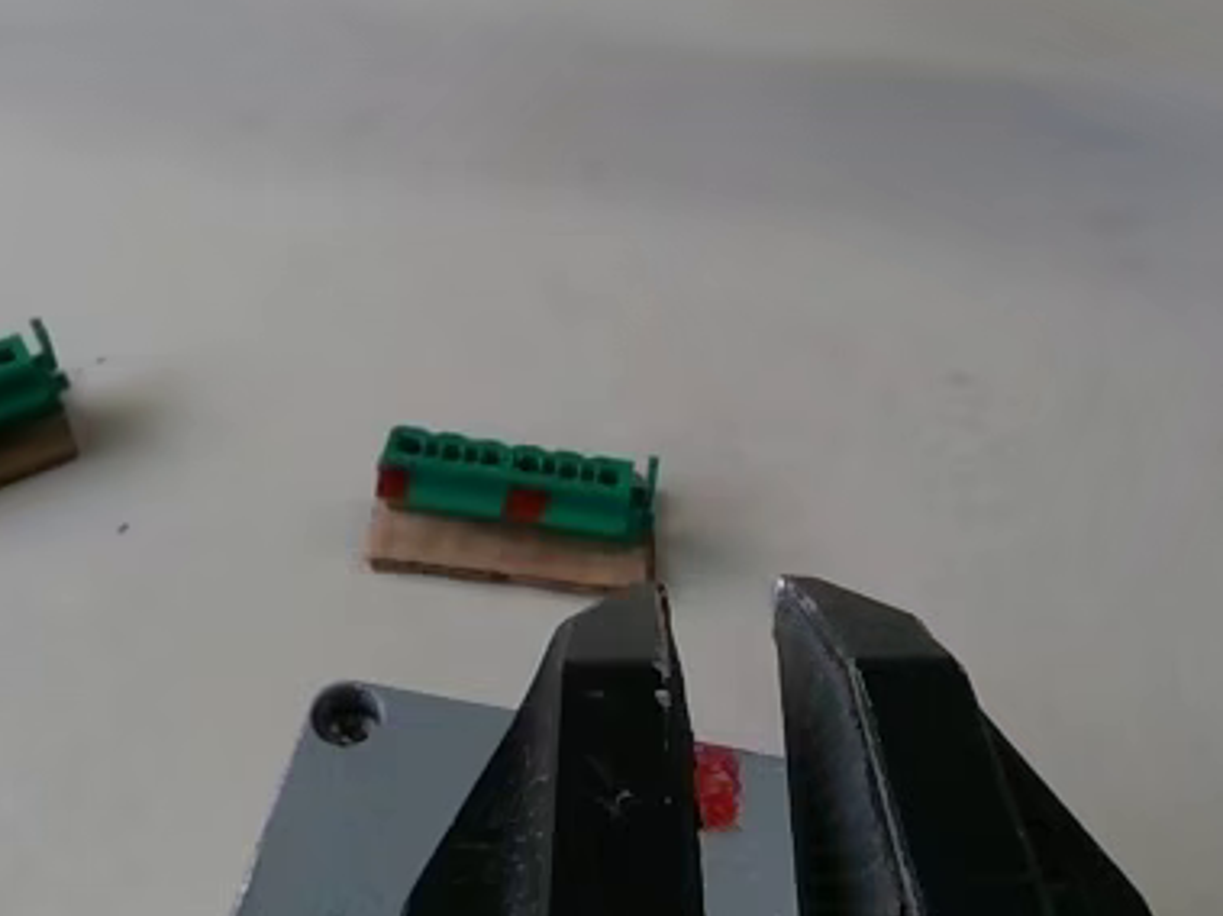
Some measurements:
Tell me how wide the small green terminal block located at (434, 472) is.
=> Close to 1.4 centimeters.
